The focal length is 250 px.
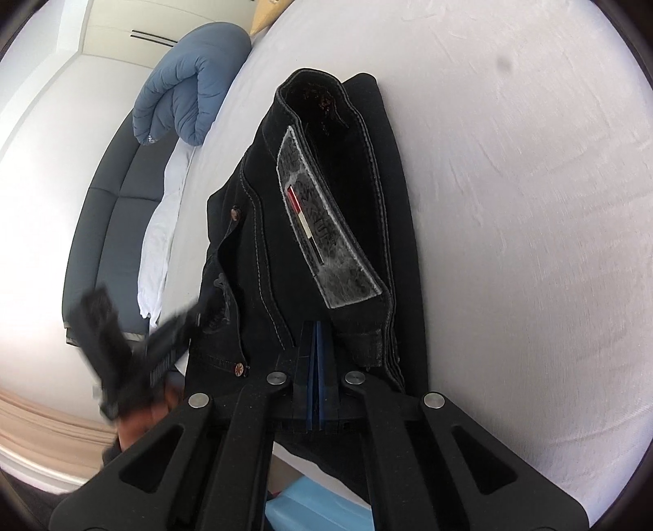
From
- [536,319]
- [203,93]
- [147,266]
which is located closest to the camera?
[536,319]

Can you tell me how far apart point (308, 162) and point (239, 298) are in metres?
0.14

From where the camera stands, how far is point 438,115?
94mm

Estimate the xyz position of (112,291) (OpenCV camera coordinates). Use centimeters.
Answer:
(-128.3, 11.3, 108.3)

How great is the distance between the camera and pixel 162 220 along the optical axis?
39.28 inches

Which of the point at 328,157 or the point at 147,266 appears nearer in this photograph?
the point at 328,157

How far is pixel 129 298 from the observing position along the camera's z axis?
3.744 feet

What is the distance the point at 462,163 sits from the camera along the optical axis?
0.09 m

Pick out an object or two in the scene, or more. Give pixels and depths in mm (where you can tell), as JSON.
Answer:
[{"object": "dark sofa", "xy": [110, 212]}, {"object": "label", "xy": [323, 228], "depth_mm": 99}]

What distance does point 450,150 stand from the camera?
91 millimetres

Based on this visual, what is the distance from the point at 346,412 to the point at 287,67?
14.31 inches

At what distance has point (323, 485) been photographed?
0.12 meters

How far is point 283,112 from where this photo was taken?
9.7cm

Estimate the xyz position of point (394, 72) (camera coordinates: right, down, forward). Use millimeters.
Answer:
(44, -126, 114)

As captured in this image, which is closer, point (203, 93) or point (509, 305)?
point (509, 305)

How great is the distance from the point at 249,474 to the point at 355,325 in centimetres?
7.2

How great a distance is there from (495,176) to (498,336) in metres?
0.06

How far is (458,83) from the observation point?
0.08 meters
